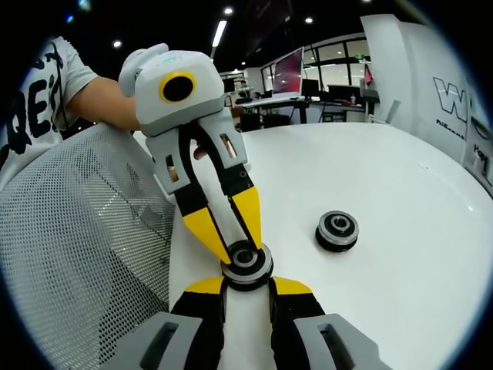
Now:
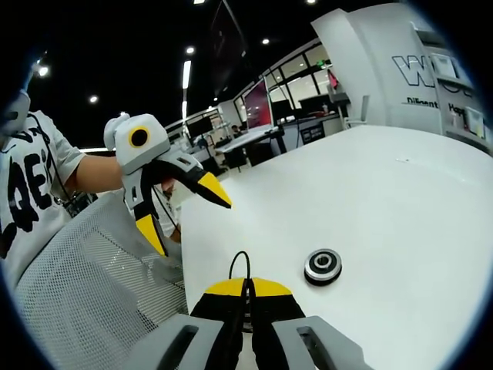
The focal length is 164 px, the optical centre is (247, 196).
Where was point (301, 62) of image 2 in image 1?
[340, 50]
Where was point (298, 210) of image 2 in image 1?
[314, 173]
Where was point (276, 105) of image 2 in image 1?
[305, 82]
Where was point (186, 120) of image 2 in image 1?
hidden
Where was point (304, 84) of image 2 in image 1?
[337, 72]
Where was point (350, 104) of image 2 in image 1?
[378, 104]
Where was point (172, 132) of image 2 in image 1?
hidden
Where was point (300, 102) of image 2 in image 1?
[329, 86]
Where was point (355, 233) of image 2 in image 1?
[371, 210]
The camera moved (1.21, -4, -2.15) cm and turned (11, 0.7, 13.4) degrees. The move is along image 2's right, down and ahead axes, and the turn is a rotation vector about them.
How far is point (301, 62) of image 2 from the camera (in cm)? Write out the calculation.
Match in image 1: (340, 50)
Lens distortion: too large to triangulate
Depth by eye ≈ 249.4 cm
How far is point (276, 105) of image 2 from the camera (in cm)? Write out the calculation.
Match in image 1: (305, 82)
Lens distortion: too large to triangulate
Depth by eye ≈ 225.5 cm
